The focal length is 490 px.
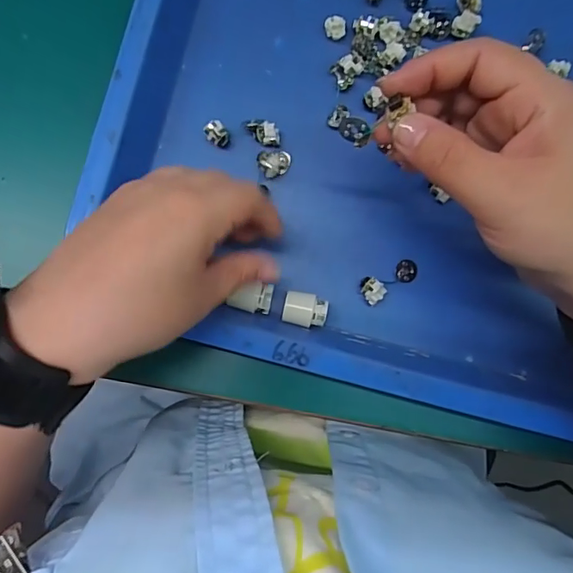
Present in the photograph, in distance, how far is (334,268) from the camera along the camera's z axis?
0.32m

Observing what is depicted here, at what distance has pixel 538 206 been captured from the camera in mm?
186

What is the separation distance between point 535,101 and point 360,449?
197mm

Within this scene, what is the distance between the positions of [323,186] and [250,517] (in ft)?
0.69

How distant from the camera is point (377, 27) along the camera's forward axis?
1.044 feet

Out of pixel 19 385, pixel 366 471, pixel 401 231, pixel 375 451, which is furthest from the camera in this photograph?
pixel 401 231

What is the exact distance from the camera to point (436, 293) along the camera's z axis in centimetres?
32.4

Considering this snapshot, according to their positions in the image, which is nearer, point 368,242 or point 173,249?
point 173,249

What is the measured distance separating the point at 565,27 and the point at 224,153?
0.25 m

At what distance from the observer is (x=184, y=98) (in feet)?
1.07

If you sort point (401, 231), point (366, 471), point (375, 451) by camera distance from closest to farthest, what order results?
point (366, 471), point (375, 451), point (401, 231)

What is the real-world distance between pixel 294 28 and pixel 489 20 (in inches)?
5.14

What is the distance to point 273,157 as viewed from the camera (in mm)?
312

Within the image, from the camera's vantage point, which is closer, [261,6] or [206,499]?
[206,499]

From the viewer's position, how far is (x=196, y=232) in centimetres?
21.7

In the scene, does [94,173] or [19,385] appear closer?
[19,385]

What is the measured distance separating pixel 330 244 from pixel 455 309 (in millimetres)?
93

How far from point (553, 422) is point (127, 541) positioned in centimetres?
23.9

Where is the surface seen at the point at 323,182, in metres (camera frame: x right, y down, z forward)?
(0.025, -0.069, 0.324)

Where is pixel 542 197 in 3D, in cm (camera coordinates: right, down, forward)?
(9.7, -3.4, 18.5)

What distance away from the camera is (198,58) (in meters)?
0.33

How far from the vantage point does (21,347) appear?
19.2 cm

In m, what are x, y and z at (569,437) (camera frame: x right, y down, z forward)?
(0.162, 0.087, 0.281)
